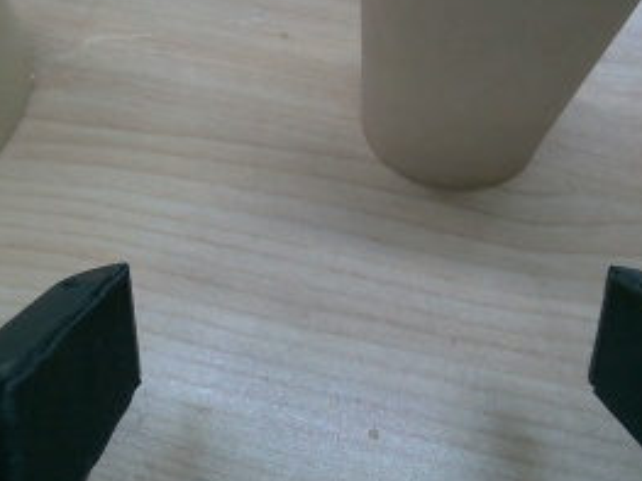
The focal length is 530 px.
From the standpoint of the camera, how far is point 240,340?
12.9 centimetres

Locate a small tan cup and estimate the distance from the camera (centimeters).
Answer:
(482,59), 11.1 centimeters

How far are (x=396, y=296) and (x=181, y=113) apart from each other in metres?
0.089

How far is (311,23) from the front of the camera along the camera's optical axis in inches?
7.56

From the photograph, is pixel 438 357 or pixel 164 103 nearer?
pixel 438 357

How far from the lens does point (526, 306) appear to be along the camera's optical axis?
0.442 feet

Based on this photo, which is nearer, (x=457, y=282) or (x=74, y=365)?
(x=74, y=365)

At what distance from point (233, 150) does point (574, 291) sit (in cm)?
10.3

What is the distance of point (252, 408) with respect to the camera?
12.0 cm

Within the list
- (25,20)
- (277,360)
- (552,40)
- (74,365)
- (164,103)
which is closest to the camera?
(74,365)

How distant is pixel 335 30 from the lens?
19.0 centimetres

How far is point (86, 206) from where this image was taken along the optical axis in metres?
0.148

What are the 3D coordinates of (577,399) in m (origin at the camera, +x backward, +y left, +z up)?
(-0.123, -0.060, -0.037)

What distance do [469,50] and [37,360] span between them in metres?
0.096

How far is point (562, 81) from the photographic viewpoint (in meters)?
0.119

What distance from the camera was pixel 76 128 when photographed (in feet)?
0.536

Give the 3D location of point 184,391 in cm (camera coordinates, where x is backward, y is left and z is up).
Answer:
(-12.2, 3.2, -3.5)

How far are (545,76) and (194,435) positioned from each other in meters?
0.110
